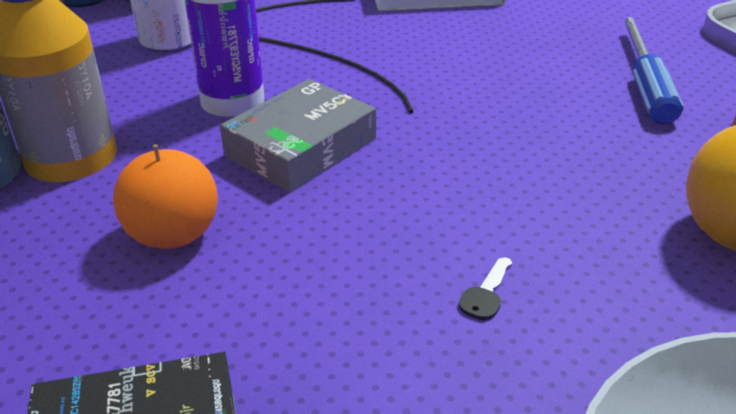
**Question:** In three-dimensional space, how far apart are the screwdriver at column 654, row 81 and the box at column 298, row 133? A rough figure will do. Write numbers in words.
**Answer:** Two hundred seventy-four millimetres.

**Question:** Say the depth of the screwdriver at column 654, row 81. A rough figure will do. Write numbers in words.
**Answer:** Five hundred eighty-four millimetres.

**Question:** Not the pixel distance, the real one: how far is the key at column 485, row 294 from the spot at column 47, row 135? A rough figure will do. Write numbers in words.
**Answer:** Two hundred ninety-seven millimetres.

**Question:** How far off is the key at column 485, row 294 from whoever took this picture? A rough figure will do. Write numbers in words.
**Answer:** Four hundred thirty-two millimetres.

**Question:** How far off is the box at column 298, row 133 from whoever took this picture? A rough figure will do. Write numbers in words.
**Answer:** Five hundred twenty-one millimetres.

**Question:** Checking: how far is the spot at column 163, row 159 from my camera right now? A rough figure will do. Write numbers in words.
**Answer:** Four hundred forty-five millimetres.

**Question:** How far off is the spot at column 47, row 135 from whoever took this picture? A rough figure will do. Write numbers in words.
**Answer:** Five hundred one millimetres.

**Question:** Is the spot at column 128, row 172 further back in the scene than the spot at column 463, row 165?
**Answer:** No.

